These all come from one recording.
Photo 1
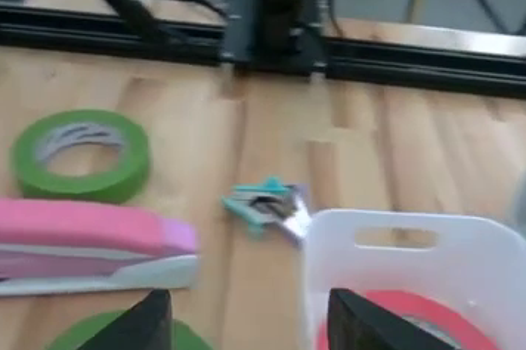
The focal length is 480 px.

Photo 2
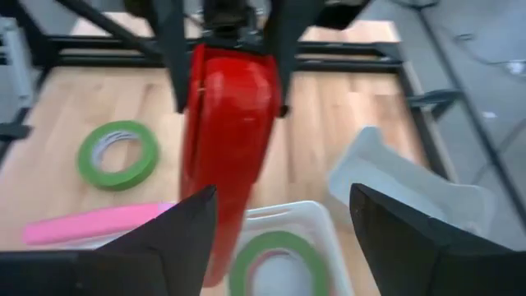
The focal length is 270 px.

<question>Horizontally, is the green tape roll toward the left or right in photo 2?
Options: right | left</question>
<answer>left</answer>
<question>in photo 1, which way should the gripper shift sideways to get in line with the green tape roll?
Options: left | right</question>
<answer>left</answer>
